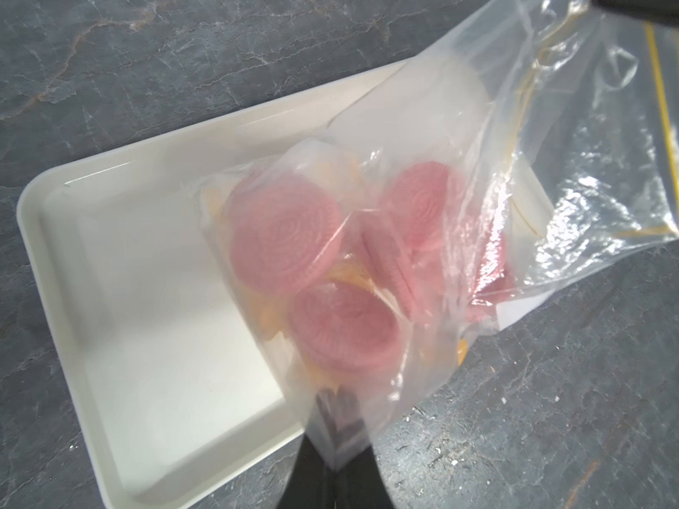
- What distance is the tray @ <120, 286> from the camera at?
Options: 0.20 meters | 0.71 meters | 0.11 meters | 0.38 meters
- 0.20 meters
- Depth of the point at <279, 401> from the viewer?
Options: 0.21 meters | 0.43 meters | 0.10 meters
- 0.21 meters
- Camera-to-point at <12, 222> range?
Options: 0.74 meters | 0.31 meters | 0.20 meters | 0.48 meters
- 0.20 meters
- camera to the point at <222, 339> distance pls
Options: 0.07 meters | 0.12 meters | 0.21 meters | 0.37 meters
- 0.21 meters
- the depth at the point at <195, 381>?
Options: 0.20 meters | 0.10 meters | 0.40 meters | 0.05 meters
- 0.20 meters
